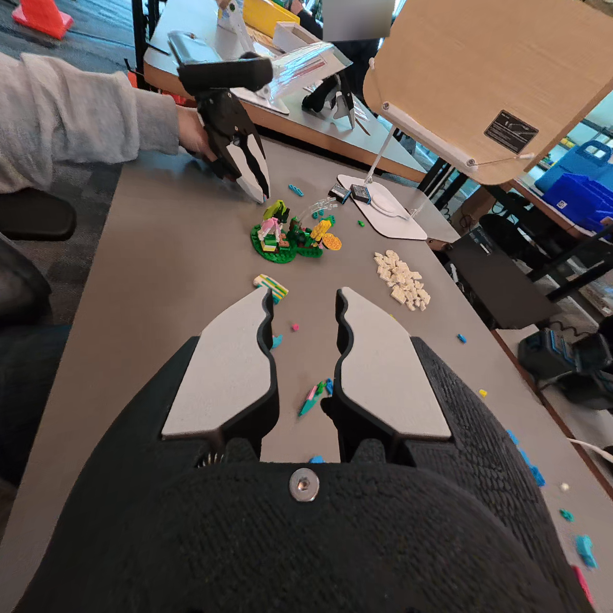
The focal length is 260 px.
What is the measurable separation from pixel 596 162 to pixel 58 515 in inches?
95.86

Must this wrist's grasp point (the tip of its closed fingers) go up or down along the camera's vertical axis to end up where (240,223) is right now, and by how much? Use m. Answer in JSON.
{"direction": "up", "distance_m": 0.113}

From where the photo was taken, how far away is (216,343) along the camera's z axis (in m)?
0.090

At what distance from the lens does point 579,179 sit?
1459 millimetres

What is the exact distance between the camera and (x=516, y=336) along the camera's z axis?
0.486 metres

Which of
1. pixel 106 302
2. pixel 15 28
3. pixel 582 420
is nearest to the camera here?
pixel 106 302

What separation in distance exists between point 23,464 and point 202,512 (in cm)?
35.2

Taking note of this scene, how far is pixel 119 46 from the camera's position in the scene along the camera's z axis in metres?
2.421

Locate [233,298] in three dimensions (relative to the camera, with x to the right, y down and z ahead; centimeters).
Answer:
(-8.2, -0.9, 29.2)

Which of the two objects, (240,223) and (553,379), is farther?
(553,379)

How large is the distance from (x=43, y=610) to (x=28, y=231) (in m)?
0.385

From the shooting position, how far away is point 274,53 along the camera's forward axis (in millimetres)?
1026

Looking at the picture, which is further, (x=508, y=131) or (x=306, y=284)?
(x=508, y=131)

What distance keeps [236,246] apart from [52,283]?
3.251ft

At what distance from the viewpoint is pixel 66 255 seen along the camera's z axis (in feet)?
3.284

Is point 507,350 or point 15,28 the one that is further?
point 15,28

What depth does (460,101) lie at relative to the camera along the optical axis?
45.1 cm

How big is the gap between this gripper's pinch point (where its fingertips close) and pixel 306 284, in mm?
207

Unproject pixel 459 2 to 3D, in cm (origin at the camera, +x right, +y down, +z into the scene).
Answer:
(24.8, -49.2, 41.6)

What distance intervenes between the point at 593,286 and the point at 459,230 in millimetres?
1772

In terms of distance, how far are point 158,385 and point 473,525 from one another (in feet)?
0.261

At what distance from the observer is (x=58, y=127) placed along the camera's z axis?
29.5 centimetres

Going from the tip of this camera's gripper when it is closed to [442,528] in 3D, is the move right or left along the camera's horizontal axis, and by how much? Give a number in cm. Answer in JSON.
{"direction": "right", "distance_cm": 2.4}

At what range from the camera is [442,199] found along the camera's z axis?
2.298 metres

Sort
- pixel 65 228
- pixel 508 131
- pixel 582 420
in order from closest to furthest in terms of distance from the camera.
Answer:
pixel 65 228 < pixel 582 420 < pixel 508 131

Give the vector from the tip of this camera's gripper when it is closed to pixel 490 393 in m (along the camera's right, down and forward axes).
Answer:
(0.258, 0.130, 0.215)

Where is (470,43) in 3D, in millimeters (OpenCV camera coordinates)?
(271, -434, 425)
